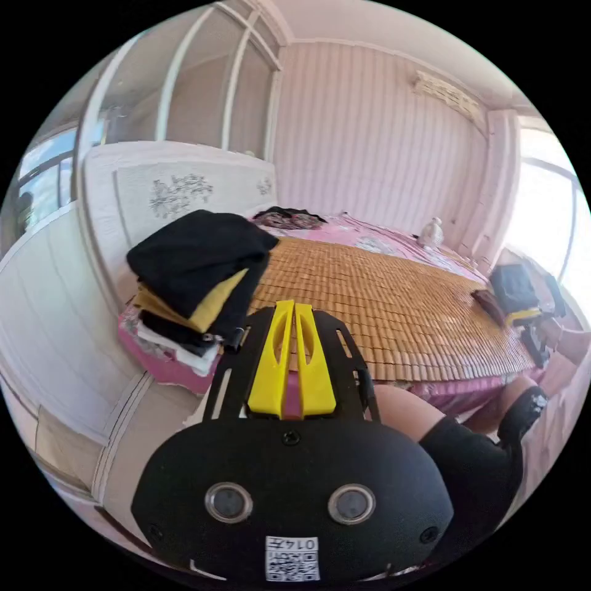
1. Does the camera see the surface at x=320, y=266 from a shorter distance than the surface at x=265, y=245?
no
